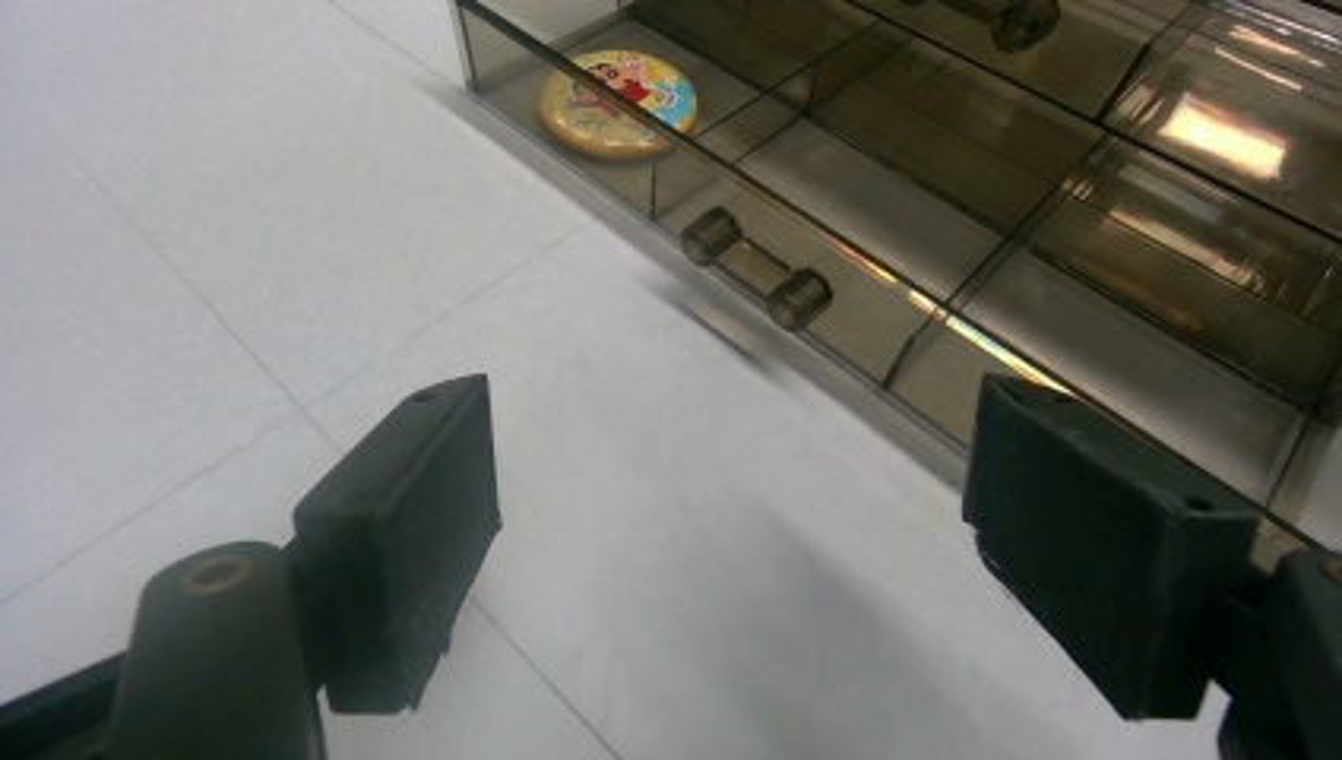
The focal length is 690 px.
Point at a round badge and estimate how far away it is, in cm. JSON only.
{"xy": [583, 118], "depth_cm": 17.0}
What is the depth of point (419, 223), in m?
0.172
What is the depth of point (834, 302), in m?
0.143
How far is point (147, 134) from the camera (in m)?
0.184
